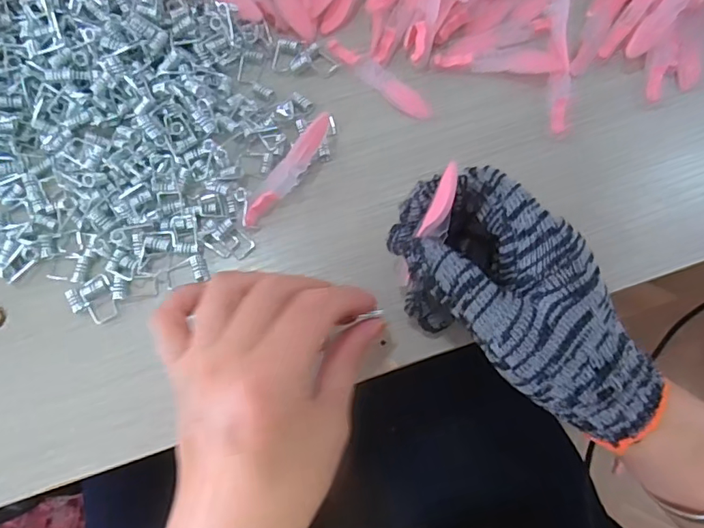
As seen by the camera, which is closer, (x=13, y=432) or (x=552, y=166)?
(x=13, y=432)

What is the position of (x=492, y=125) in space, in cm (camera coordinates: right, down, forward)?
(8.7, -8.6, 31.3)

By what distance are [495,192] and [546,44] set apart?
0.16m

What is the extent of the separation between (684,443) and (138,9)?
0.37 metres

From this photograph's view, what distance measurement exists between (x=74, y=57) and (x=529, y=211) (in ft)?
0.87

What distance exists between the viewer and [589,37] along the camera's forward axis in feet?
1.07

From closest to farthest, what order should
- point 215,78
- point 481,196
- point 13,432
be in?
point 481,196 < point 13,432 < point 215,78

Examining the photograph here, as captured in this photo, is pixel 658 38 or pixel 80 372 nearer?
pixel 80 372

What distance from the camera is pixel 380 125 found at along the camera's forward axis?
1.017 ft

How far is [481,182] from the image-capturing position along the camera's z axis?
0.23 meters

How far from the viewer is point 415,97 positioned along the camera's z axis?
311 millimetres

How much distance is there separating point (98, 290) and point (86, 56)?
135 mm

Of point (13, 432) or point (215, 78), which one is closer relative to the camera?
point (13, 432)

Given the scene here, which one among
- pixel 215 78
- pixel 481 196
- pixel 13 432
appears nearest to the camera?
pixel 481 196

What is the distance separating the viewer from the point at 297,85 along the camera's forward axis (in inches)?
12.51

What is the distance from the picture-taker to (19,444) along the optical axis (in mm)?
261

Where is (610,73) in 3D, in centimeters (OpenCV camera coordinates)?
(16.8, -12.4, 33.0)

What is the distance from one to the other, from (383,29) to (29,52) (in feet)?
0.68

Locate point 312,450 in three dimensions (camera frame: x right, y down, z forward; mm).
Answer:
(-17, 77, 209)

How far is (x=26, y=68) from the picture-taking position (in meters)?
0.29

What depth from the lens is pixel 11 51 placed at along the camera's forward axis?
292mm

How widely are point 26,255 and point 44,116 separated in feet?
0.27

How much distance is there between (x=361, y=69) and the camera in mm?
315
